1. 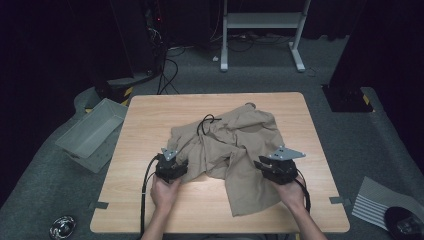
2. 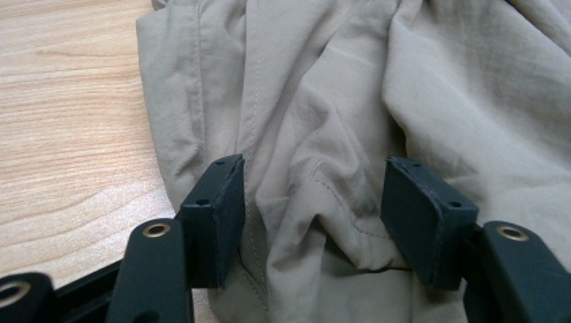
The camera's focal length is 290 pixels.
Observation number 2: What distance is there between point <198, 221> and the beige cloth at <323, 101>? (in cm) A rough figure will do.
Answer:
7 centimetres
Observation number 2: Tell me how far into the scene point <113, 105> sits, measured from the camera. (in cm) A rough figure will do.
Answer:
14 centimetres
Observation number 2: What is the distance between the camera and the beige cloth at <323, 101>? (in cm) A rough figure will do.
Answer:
12 centimetres
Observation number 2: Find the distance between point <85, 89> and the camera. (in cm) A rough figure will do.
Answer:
14 centimetres
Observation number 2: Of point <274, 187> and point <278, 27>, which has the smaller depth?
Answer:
point <274, 187>
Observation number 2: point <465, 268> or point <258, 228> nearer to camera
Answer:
point <465, 268>
